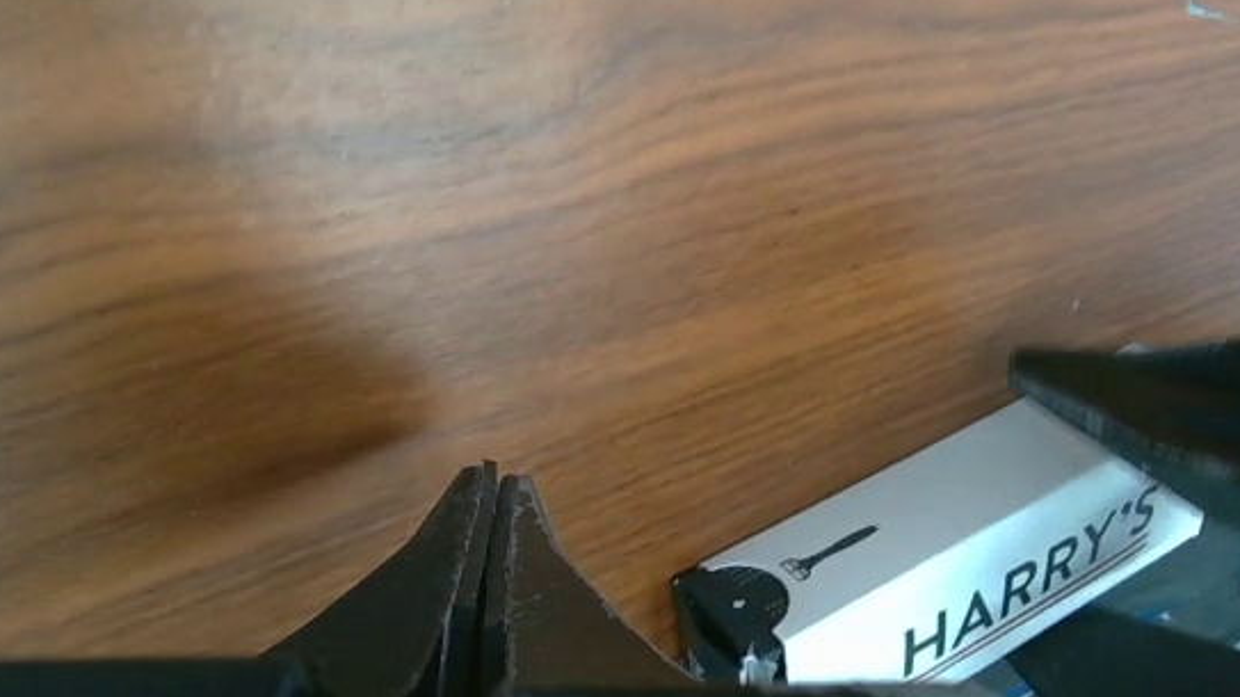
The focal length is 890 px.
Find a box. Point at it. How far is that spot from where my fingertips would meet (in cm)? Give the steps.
Where the fingertips would meet: at (497, 488), depth: about 14.8 cm
Box: at (967, 549), depth: about 21.3 cm
Forward = object depth - fingertip depth = 21.3 - 14.8 = 6.5 cm
Right of the fingertips: about 10.9 cm
Down from the fingertips: about 2.6 cm
Distance = sqrt(forward^2 + right^2 + down^2) = sqrt(6.5^2 + 10.9^2 + 2.6^2) = 13.0 cm
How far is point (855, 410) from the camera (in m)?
0.226
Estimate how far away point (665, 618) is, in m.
0.226
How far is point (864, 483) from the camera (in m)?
0.236
